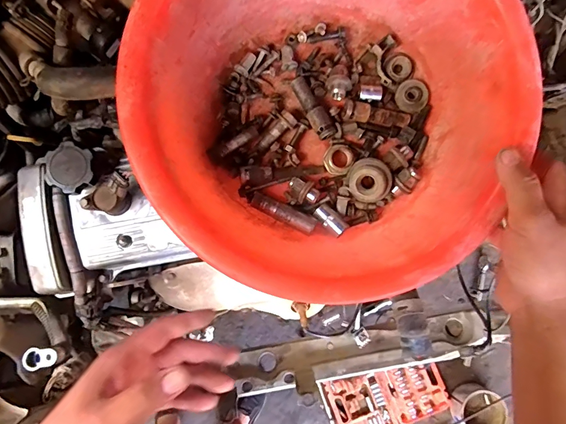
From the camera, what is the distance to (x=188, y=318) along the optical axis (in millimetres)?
355

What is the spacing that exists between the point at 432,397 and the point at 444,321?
0.575 metres

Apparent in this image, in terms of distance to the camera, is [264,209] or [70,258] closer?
[264,209]

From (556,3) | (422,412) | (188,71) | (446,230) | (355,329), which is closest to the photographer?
(446,230)

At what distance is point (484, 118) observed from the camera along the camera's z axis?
379mm

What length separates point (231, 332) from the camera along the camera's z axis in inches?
55.53

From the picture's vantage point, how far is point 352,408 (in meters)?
1.315

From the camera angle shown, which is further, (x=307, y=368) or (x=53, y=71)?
(x=307, y=368)

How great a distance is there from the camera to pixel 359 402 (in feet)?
4.327

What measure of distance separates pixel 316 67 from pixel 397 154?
0.139m

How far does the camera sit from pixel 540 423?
0.941 ft

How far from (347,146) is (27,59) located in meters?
0.380

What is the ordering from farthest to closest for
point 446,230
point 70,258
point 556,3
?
1. point 556,3
2. point 70,258
3. point 446,230

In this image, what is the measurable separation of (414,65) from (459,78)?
5.9 centimetres

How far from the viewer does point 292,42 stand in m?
0.440

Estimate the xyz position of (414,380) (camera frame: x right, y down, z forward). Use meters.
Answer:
(0.460, 0.592, 1.317)

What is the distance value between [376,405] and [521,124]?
123.3 cm

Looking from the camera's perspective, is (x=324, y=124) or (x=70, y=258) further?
(x=70, y=258)

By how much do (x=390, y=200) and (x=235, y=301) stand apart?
0.329m

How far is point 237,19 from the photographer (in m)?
0.418

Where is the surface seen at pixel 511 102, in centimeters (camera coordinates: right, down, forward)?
(21.2, -10.2, 34.9)

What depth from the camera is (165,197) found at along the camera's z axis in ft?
1.050

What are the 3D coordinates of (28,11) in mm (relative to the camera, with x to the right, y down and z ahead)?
(-295, -233, 436)
